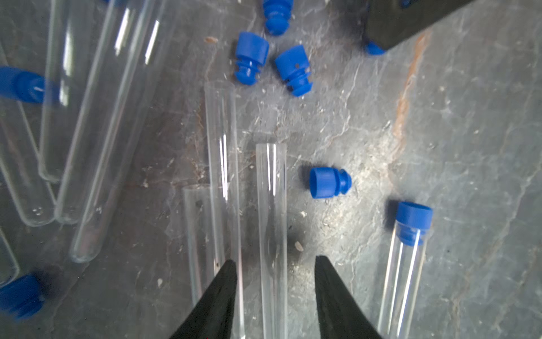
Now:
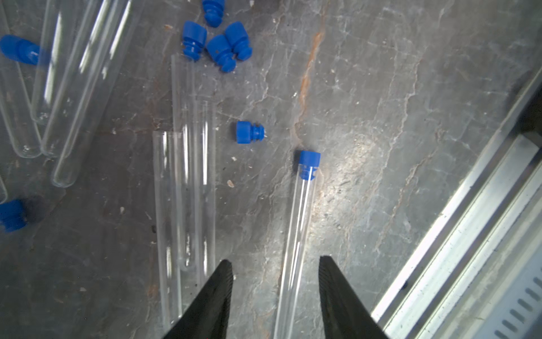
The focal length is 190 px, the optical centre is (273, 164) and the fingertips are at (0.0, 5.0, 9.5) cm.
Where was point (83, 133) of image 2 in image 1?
[108, 188]
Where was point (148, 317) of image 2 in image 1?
out of view
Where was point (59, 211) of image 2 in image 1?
[83, 285]
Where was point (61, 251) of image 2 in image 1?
[88, 333]
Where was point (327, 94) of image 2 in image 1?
[433, 122]
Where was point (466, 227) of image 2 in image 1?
out of view
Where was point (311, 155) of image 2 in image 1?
[418, 212]
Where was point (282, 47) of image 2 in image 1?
[371, 59]
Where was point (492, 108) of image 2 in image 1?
out of view
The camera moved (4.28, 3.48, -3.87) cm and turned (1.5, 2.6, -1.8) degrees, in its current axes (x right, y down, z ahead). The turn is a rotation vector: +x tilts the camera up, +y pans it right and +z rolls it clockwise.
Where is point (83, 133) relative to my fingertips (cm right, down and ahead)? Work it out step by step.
Same point in image 1: (108, 188)
Lens distortion: small
With the camera's turn undone = (108, 188) rotated by (-1.5, -2.6, 1.8) degrees = (91, 189)
Parallax in y = 189 - 133 = 56 px
Pixels from centre = 189 - 164 = 25 px
Depth = (focal length × move down - pixels from centre × move ahead) / parallax = (190 × 3.48 - 25 × (-3.87)) / 56 = (661.2 - (-96.75)) / 56 = 757.95 / 56 = 13.5 cm
Right of the camera = (x - centre x) × depth / focal length = (83 - 273) × 13.5 / 190 = -13.5 cm
Down from the camera = (y - centre y) × depth / focal length = (133 - 164) × 13.5 / 190 = -2.2 cm
Offset = (right, down, depth) - fingertips = (-13.5, -2.2, 13.5) - (0.0, 5.0, 9.5) = (-13.5, -7.2, 4.0) cm
Would closing now pinch that exact spot? no
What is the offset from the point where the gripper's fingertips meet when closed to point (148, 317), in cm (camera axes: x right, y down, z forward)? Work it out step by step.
Same point in image 1: out of view, so can't triangulate
Depth ≈ 15.6 cm
Right of the camera ≈ -10.3 cm
Down from the camera ≈ 11.8 cm
Offset = (right, down, depth) - fingertips = (-10.3, 11.8, 15.6) - (0.0, 5.0, 9.5) = (-10.3, 6.8, 6.1) cm
Would closing now pinch that exact spot? no
